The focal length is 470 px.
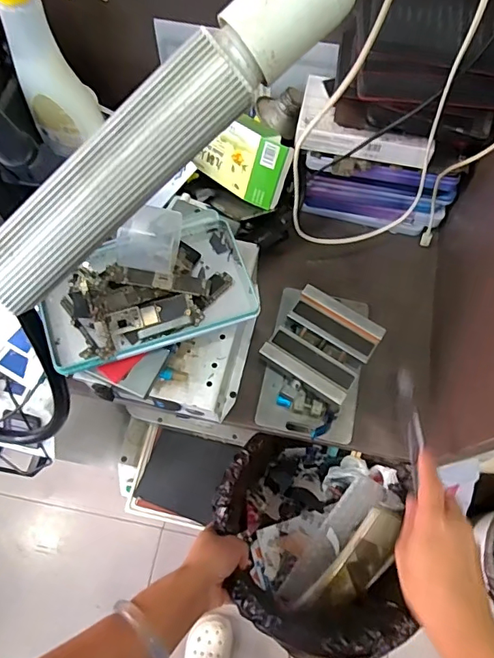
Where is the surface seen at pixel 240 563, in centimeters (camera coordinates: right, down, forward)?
(-0.6, 24.5, 49.2)

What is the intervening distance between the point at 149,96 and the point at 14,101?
0.46 m

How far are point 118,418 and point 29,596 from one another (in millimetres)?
700

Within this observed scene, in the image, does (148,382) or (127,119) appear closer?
(127,119)

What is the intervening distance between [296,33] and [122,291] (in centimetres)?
25.0

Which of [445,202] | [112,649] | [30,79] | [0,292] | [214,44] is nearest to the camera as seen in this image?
[214,44]

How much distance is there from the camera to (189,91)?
0.690ft

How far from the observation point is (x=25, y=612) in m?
1.18

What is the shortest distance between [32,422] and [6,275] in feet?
1.36

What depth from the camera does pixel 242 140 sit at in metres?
0.56

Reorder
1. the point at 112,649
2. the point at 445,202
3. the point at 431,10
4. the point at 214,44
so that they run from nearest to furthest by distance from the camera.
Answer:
the point at 214,44
the point at 112,649
the point at 431,10
the point at 445,202

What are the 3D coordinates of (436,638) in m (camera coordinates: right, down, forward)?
(0.137, 0.225, 0.342)

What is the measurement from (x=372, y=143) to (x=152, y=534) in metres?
1.14

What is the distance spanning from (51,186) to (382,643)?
49.8cm

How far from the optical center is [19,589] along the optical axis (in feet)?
3.92

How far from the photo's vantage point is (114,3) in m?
0.55

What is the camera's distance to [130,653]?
1.216ft

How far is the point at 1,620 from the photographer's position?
45.97 inches

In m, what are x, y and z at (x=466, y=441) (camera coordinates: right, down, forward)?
(0.204, 0.104, 0.436)

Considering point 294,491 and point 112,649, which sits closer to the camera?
point 112,649

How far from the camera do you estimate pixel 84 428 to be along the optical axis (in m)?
0.77

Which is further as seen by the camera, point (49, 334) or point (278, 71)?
point (49, 334)

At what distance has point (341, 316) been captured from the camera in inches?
20.31
